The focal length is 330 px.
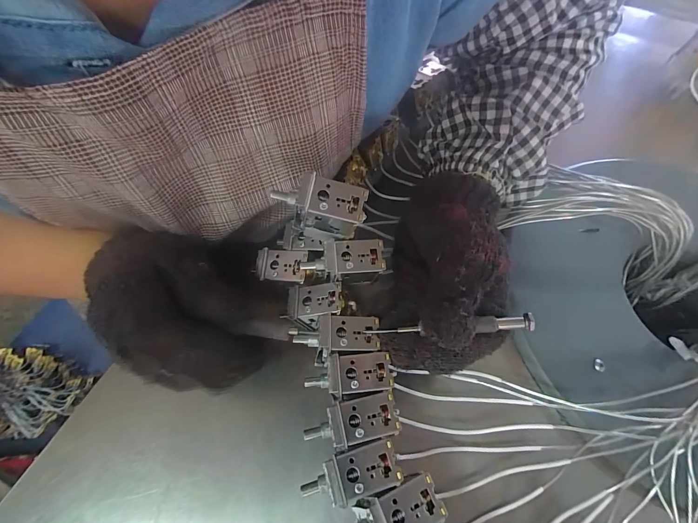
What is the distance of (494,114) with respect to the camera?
22.2 cm

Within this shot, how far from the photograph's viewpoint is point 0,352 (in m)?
1.027

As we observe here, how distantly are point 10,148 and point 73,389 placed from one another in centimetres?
116.6

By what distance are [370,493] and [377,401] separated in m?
0.044

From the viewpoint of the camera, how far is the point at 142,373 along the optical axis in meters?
0.167

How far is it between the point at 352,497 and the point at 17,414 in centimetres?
118.1

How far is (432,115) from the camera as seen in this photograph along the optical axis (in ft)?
1.156

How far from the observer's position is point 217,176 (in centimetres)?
20.6

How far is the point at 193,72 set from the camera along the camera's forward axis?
0.524 ft

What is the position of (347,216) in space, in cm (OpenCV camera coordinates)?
(-0.1, -2.5, 18.5)

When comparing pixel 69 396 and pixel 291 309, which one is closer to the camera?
pixel 291 309

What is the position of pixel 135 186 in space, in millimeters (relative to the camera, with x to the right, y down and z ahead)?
(-116, -41, 180)

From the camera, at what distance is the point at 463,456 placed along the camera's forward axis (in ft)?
0.748

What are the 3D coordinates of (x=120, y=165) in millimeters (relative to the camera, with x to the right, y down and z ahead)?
(-117, -49, 170)

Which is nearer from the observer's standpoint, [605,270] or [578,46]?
[578,46]

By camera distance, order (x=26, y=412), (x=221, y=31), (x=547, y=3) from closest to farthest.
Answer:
(x=221, y=31) < (x=547, y=3) < (x=26, y=412)

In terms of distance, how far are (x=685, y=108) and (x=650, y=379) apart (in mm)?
402

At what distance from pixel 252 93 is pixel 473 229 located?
148mm

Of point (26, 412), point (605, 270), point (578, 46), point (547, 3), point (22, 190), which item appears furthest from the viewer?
point (26, 412)

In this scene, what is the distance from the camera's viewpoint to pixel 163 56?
5.66 inches

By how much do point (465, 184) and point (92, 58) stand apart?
0.207 m

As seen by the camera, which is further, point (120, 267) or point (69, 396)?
point (69, 396)

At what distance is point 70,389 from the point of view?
1001mm
